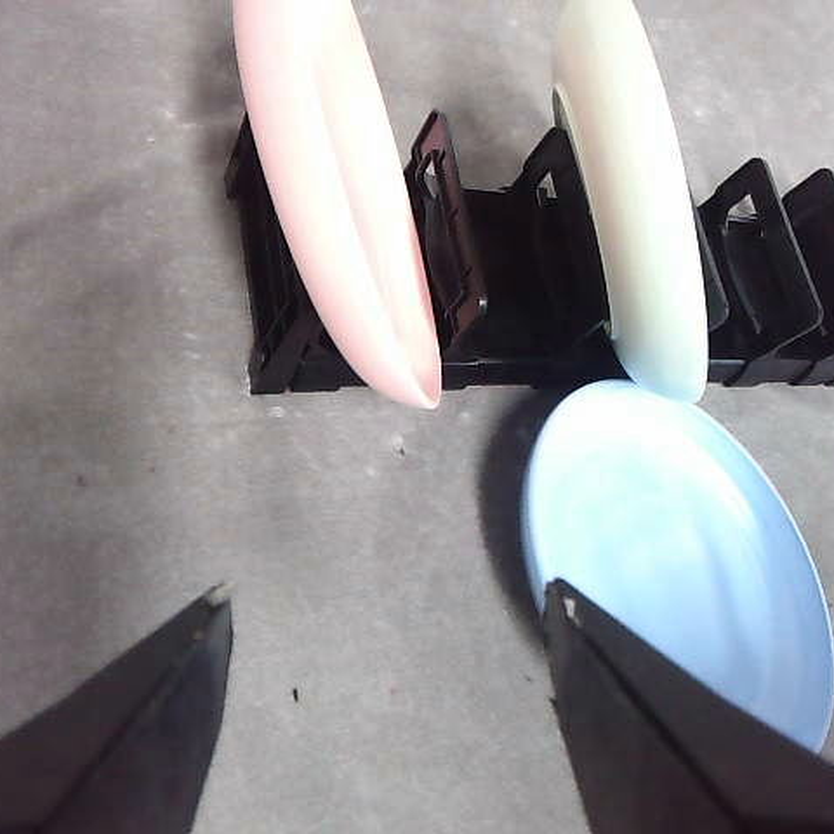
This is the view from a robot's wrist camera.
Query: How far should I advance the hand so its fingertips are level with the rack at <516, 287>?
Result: ~31.7 centimeters
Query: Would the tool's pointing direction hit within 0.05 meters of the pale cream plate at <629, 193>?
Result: no
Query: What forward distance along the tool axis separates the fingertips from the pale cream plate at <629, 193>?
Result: ~19.8 centimeters
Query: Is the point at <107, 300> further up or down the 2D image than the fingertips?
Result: up
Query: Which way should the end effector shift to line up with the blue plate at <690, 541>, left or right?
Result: right
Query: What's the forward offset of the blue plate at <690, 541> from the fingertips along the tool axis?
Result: ~27.3 centimeters
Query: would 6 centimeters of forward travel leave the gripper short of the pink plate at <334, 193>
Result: yes
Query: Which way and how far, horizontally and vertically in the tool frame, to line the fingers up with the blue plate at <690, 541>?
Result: 16.1 centimeters to the right; 14.2 centimeters down
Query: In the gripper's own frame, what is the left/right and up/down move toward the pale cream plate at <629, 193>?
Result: 8.7 centimeters to the right; 4.6 centimeters up
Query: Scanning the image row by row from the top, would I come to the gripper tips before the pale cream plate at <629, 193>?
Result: no
